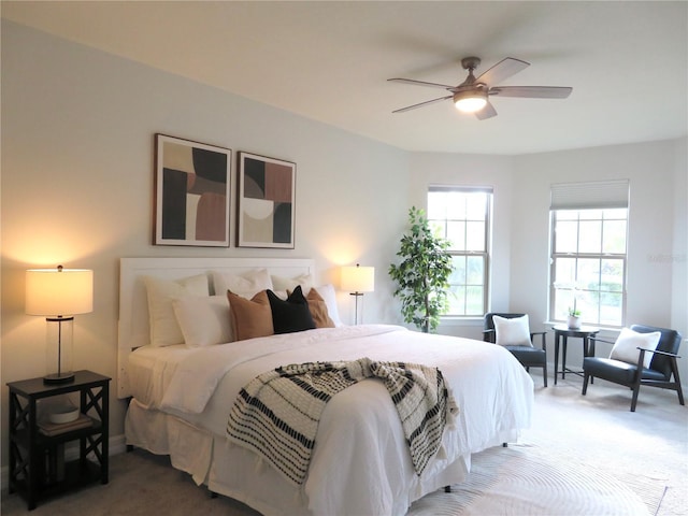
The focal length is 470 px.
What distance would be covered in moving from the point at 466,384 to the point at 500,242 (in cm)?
371

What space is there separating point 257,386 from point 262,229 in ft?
6.66

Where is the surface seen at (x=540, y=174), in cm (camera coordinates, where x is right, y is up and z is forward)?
(249, 106, 590)

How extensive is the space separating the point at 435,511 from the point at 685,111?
13.2 feet

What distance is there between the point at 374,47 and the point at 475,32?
2.04ft

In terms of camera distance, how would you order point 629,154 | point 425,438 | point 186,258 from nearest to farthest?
point 425,438 < point 186,258 < point 629,154

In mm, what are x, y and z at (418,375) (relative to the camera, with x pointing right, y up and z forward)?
(398, -627, 2482)

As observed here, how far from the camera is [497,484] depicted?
2859 millimetres

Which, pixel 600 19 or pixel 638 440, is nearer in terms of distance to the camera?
pixel 600 19

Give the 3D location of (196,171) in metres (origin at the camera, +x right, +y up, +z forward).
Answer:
(-1.16, 0.68, 3.66)

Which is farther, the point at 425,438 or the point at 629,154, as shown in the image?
the point at 629,154

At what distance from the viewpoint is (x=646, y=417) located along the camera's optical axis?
13.6ft

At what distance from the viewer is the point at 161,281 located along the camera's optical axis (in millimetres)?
3326

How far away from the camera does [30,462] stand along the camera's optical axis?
8.10ft

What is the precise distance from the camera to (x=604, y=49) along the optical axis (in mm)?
2943

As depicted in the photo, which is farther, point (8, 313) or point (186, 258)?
point (186, 258)

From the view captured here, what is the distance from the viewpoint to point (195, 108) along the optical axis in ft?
12.0

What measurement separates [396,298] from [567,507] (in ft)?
11.2

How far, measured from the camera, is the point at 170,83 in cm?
350

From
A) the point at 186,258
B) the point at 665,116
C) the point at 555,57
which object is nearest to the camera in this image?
the point at 555,57

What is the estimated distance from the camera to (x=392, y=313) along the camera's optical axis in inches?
227

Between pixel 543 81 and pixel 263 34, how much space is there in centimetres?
208

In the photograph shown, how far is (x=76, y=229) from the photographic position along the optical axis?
9.95 ft
